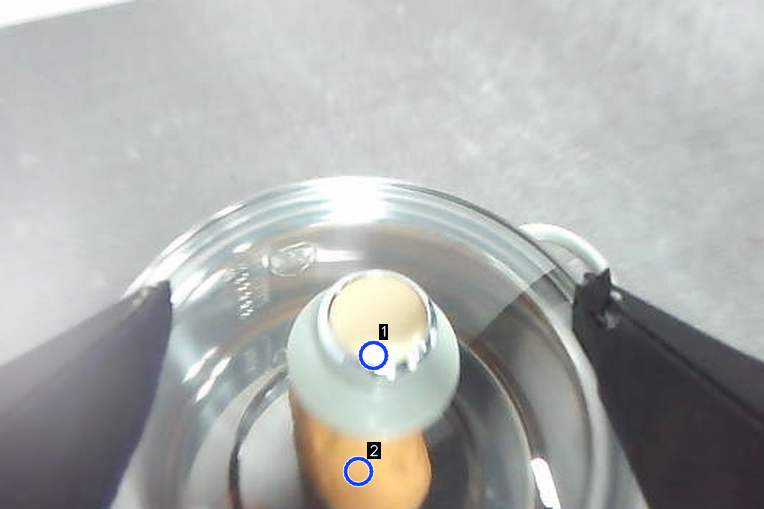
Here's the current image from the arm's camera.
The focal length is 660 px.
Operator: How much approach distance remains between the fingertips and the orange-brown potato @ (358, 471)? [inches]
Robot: 4
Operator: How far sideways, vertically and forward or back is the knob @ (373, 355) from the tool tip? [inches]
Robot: 0 left, 3 down, 3 forward
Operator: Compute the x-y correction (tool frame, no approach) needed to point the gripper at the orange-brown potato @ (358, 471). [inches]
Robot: 0 left, 6 down
